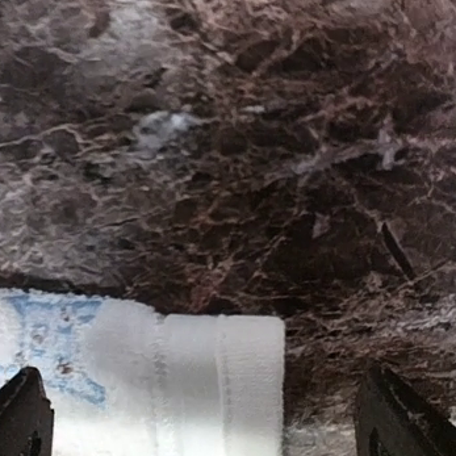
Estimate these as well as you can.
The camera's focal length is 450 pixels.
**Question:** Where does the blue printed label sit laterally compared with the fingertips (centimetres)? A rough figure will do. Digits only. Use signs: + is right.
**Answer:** -4

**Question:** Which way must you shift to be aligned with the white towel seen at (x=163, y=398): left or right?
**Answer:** left

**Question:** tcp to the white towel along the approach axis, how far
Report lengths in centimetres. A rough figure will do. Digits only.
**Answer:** 1

